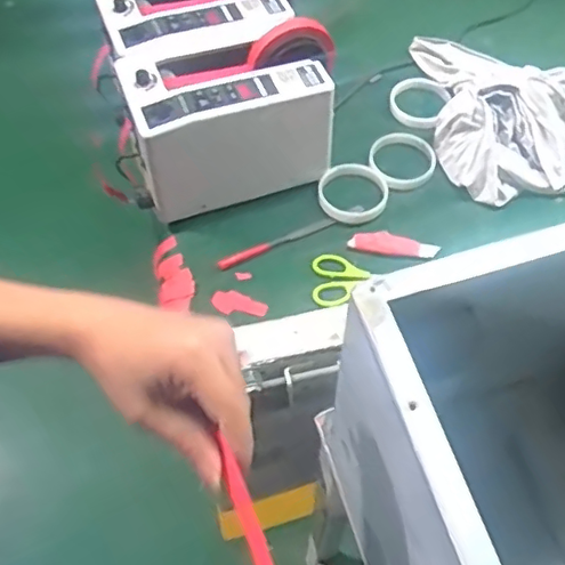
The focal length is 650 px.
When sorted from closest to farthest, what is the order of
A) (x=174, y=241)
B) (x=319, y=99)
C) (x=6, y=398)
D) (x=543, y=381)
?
(x=543, y=381)
(x=319, y=99)
(x=174, y=241)
(x=6, y=398)

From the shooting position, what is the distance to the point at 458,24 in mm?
965

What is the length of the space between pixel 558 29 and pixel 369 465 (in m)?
0.82

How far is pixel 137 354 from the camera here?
342 millimetres

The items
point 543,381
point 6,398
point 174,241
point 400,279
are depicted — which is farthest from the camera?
point 6,398

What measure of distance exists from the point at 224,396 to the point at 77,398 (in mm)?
1173

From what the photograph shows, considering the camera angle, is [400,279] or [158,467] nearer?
[400,279]

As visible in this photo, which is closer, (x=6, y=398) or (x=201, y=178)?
(x=201, y=178)

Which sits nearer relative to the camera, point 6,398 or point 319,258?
point 319,258

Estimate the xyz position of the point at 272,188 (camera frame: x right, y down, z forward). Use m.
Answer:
(-0.012, -0.111, 0.771)

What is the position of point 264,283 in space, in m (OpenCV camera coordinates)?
(-0.019, 0.001, 0.720)

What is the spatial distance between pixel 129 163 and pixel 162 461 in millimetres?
853

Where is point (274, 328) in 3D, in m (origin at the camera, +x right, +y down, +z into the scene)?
(-0.007, 0.046, 0.683)

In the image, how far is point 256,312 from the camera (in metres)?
0.69

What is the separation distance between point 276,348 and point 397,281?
322 millimetres

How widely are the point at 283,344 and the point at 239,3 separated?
0.42m

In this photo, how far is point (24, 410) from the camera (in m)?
1.45

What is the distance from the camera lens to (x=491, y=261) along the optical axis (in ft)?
1.20

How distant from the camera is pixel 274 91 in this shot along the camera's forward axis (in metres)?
0.68

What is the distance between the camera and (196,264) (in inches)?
29.02

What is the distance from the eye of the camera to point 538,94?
0.76 metres

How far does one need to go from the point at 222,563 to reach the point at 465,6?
1171 millimetres

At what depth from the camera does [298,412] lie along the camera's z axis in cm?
75.4
